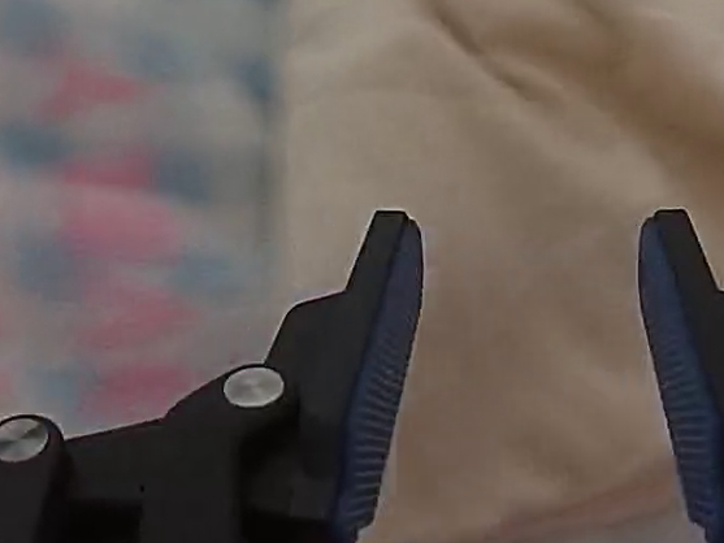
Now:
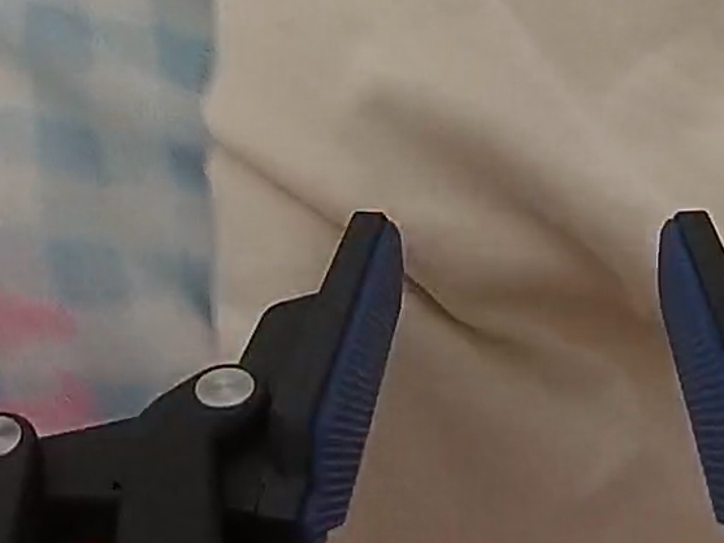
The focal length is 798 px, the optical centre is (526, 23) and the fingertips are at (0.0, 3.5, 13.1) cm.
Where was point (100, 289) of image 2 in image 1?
[179, 72]
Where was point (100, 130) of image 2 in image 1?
out of view
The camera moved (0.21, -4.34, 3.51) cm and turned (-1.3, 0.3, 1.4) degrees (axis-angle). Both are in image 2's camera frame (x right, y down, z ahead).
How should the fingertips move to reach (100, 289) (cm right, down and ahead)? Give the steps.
Same point in image 1: (179, 72)
Lens distortion: too large to triangulate
Estimated depth: about 13.5 cm
Right of the camera: about -8.4 cm
Down from the camera: about 5.3 cm
From the fingertips = (right, down, depth) - fingertips = (-8.4, 5.3, 13.5) - (0.0, 3.5, 13.1) = (-8.4, 1.8, 0.4) cm
Is that point where the fingertips would close? no
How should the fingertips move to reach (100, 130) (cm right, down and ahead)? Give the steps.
Same point in image 1: out of view, so can't triangulate
Estimated depth: about 15.1 cm
Right of the camera: about -9.0 cm
Down from the camera: about 2.3 cm
From the fingertips = (right, down, depth) - fingertips = (-9.0, 2.3, 15.1) - (0.0, 3.5, 13.1) = (-9.0, -1.2, 2.0) cm
Is that point where the fingertips would close? no
